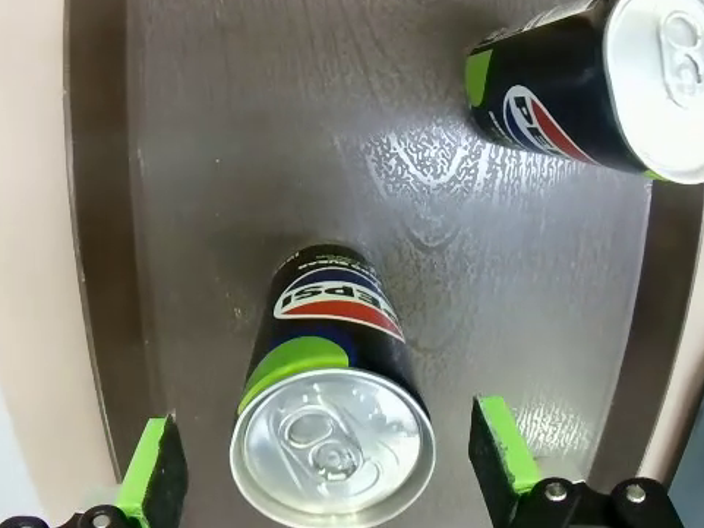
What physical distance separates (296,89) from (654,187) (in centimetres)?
18.1

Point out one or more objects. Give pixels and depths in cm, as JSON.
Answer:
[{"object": "brown tray", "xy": [214, 119], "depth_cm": 21.1}]

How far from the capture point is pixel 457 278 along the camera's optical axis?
0.240m

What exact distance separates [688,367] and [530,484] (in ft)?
0.800

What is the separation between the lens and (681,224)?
22.6 centimetres

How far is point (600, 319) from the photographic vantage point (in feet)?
0.830

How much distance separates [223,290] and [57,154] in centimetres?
10.0

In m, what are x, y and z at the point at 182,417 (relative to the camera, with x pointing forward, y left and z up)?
(0.253, 0.087, -0.079)

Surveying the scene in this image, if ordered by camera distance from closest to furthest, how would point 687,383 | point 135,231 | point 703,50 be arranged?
point 703,50, point 135,231, point 687,383

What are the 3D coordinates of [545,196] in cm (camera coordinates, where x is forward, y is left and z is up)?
(23.1, -8.9, 3.1)

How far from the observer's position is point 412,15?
204mm

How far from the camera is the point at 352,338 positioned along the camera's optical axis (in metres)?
0.135

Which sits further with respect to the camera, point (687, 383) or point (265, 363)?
point (687, 383)

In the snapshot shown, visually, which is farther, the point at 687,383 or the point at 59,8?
the point at 687,383

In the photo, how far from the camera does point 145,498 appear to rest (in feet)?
0.316

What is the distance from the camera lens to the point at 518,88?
0.502 ft

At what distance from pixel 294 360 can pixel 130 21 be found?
165mm

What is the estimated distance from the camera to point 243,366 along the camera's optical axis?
0.806ft
